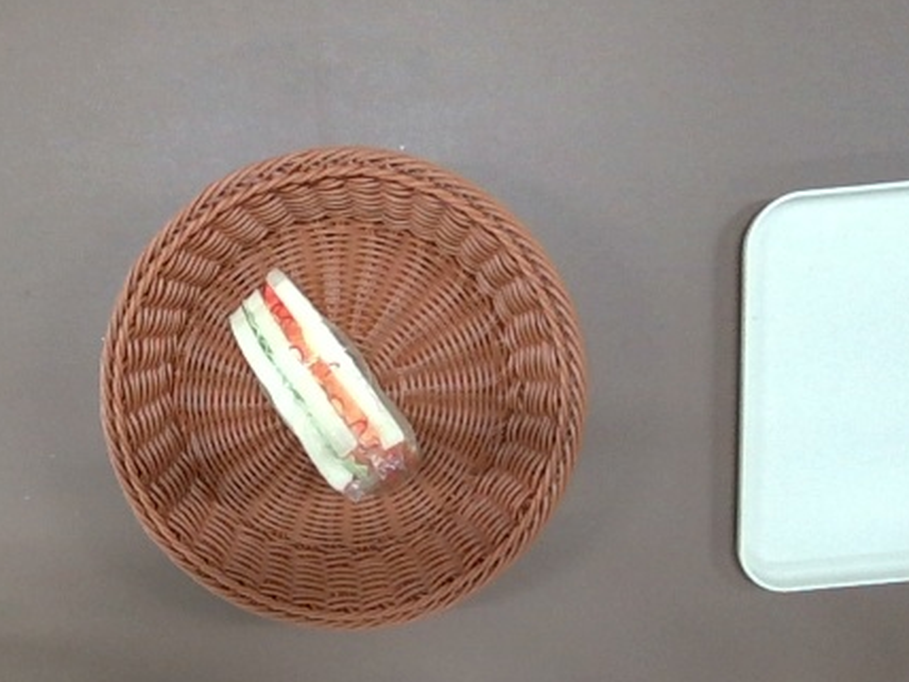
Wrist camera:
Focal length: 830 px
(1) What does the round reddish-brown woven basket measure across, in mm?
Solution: 290
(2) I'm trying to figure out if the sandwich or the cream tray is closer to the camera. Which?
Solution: sandwich
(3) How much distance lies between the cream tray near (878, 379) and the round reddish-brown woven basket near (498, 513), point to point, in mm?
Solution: 268
